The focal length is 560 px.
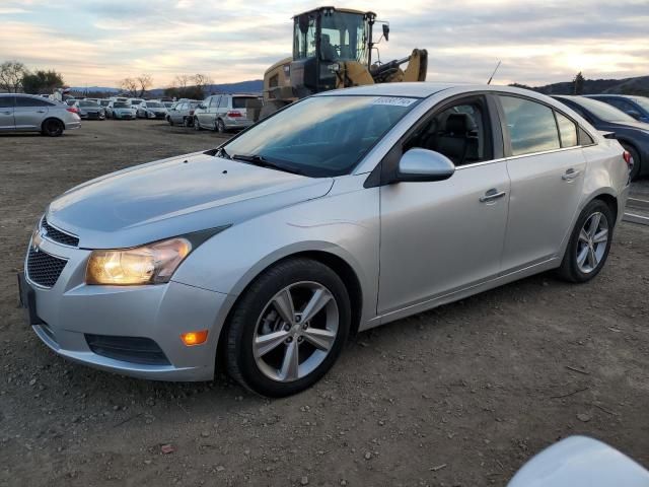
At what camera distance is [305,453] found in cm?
251

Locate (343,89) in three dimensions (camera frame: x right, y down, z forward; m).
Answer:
(0.14, -1.18, 4.34)

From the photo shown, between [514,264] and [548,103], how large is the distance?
1314mm

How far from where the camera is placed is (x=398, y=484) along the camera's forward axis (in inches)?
91.7

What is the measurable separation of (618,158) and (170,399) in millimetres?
3921

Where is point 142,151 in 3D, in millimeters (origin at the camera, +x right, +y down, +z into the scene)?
(-4810, -2425, 14883)

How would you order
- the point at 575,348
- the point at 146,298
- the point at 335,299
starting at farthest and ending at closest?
the point at 575,348 → the point at 335,299 → the point at 146,298

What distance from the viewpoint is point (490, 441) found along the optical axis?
261 centimetres

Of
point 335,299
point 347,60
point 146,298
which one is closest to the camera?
point 146,298

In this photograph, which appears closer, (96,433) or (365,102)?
(96,433)

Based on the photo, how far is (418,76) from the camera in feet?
43.8

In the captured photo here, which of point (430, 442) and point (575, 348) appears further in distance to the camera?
point (575, 348)

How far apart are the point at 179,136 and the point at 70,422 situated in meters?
20.4

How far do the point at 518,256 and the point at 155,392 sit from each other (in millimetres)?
2526

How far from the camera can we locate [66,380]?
3.02 metres

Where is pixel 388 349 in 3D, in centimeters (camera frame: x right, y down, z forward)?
(40, 65, 346)

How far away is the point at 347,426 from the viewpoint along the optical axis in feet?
8.86

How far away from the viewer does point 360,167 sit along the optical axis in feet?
10.2

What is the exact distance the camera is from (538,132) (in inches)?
162

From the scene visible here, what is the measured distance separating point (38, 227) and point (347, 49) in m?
13.0

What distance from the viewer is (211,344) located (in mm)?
2607

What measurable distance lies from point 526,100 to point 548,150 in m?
0.39

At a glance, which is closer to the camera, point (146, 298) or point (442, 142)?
point (146, 298)
